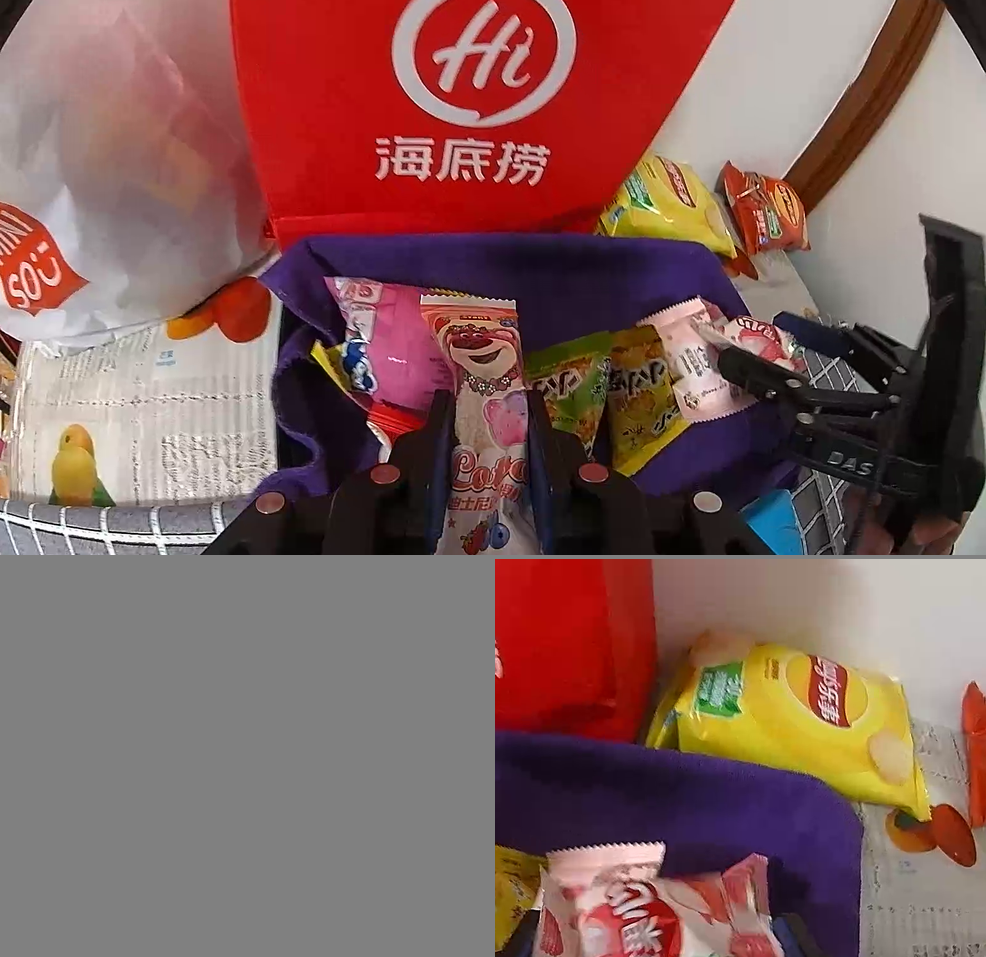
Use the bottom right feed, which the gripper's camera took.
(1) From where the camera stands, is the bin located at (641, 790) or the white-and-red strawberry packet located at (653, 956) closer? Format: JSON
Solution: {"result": "white-and-red strawberry packet"}
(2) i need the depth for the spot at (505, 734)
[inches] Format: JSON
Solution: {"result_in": 8.1}
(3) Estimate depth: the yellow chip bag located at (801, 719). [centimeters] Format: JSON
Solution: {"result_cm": 24.0}
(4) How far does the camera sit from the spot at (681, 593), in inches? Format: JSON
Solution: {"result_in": 10.5}
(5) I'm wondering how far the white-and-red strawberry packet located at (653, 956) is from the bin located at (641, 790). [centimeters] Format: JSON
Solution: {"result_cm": 11.6}
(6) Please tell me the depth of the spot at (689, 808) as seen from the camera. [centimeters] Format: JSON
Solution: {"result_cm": 21.3}
